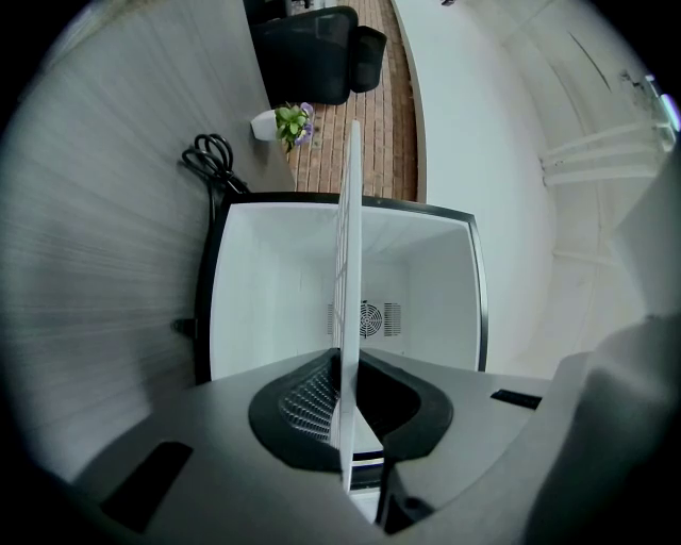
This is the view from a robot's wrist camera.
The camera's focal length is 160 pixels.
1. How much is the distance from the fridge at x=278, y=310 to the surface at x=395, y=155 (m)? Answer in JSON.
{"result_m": 0.968}
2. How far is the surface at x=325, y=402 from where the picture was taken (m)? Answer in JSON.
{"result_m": 0.083}
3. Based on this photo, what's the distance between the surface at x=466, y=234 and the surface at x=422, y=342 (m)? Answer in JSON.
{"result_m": 0.257}
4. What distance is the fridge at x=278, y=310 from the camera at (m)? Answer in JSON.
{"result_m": 0.382}
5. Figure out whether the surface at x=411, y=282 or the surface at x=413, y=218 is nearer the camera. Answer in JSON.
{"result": "surface at x=413, y=218"}
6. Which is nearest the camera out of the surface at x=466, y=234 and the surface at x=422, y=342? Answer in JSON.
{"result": "surface at x=466, y=234"}
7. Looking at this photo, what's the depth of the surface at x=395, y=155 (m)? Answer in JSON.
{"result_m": 0.773}
